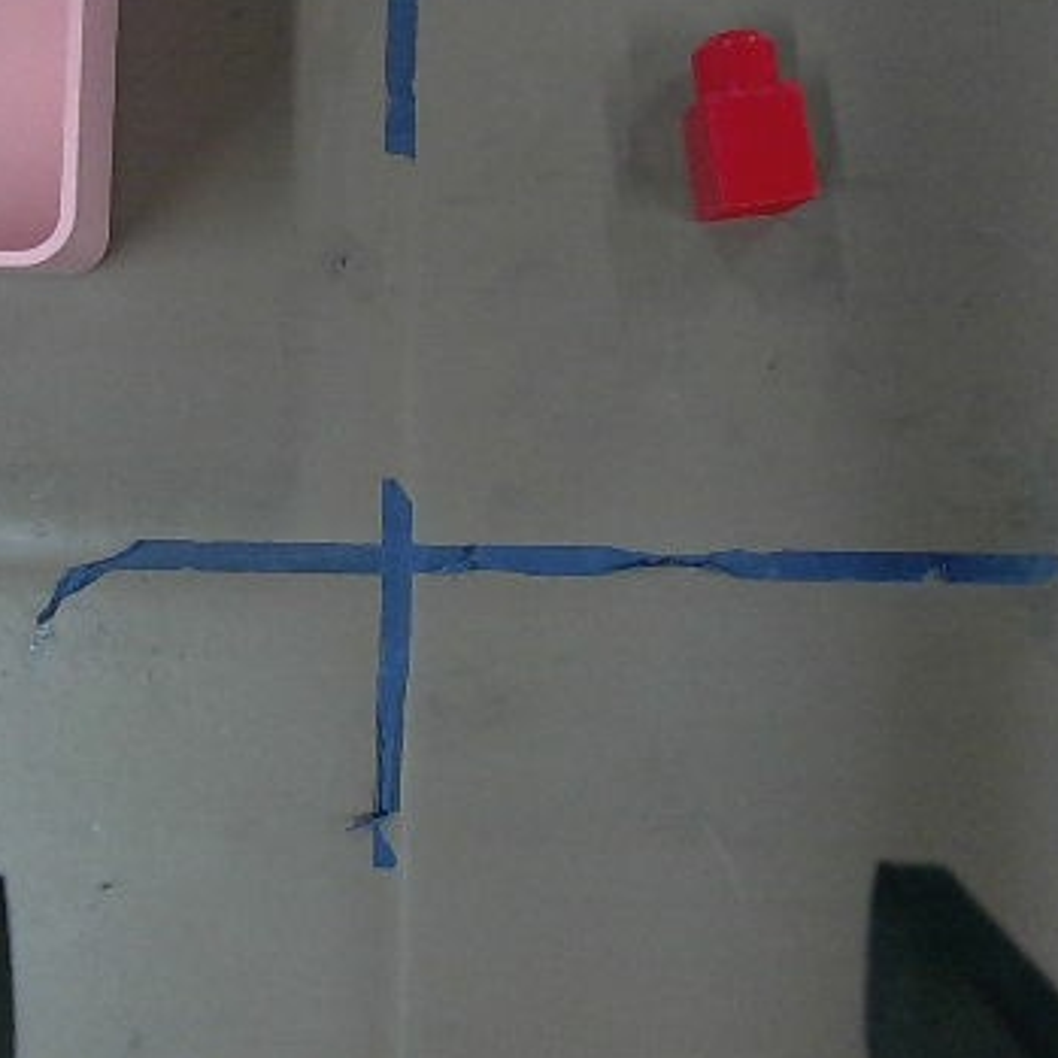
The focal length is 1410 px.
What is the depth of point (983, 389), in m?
0.466
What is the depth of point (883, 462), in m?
0.466
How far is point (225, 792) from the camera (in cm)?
46.7
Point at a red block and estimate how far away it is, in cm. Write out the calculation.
Position in the image: (750, 137)
Edge pixels: (732, 30), (760, 213)
Span in pixels = sqrt((760 - 732)^2 + (213 - 30)^2) = 185 px
True span: about 6.1 cm
Distance from the camera = focal length * true span / span in pixels = 1410 * 6.1 / 185 = 46.5 cm
